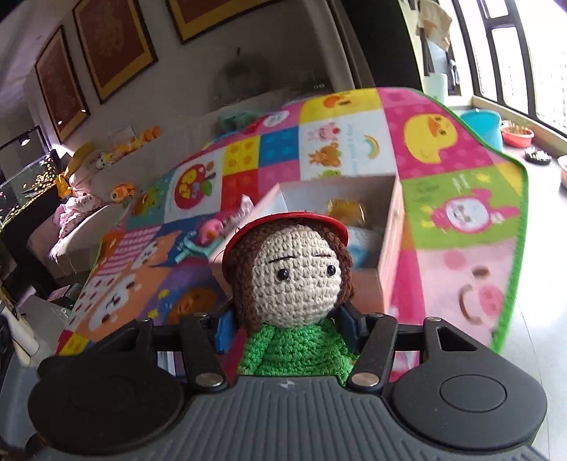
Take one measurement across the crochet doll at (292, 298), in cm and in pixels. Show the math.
Real size ≈ 5.7 cm
Endpoints: (232, 300), (352, 297)
Apparent size = √((352 − 232)² + (300 − 297)²) = 120 px
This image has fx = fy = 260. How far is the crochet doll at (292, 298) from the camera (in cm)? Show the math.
Distance = focal length × real size / apparent size = 260 × 5.7 / 120 = 12.3 cm
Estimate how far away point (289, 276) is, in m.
0.112
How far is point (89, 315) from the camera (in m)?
0.416
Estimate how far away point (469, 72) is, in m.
2.407
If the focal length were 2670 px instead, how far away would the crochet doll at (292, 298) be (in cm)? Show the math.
Distance = focal length × real size / apparent size = 2670 × 5.7 / 120 = 126.8 cm
